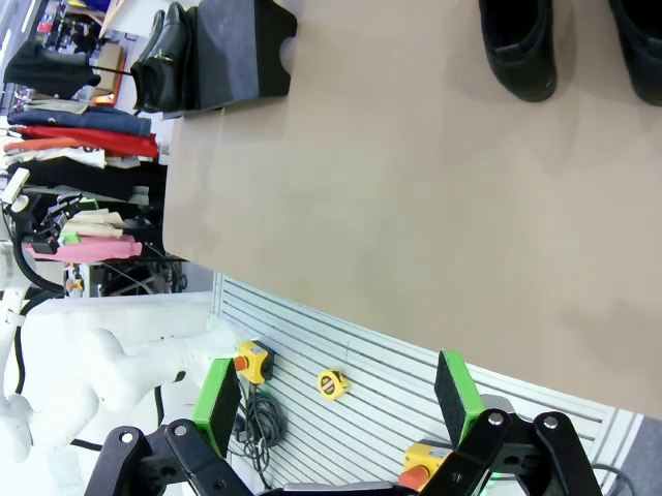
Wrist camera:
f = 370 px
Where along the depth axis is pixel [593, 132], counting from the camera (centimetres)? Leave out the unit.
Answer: 29.7
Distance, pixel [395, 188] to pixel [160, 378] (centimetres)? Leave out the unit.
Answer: 69.7
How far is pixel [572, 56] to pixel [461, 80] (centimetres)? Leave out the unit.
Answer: 14.0
